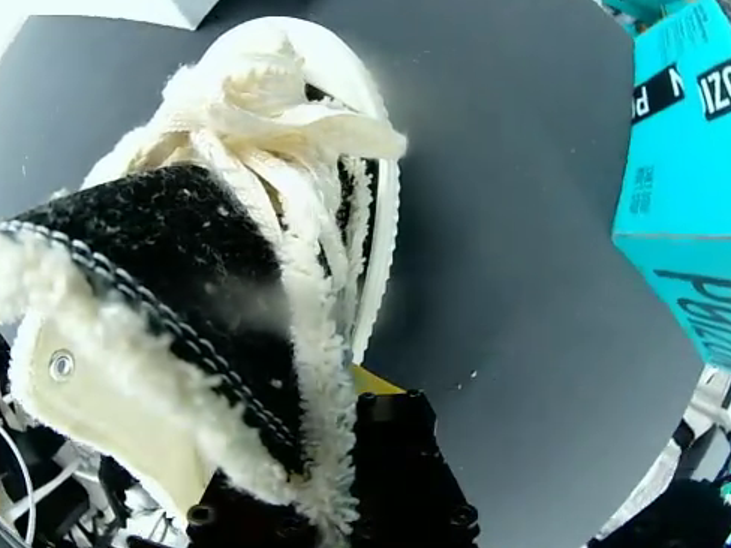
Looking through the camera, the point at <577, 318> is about 21.4 centimetres away.
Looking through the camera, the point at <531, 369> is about 21.5 centimetres away.
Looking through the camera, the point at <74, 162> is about 16.7 centimetres away.
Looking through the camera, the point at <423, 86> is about 18.6 centimetres away.
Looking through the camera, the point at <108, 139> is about 16.9 centimetres away.
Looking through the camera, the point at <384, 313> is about 20.1 centimetres away.
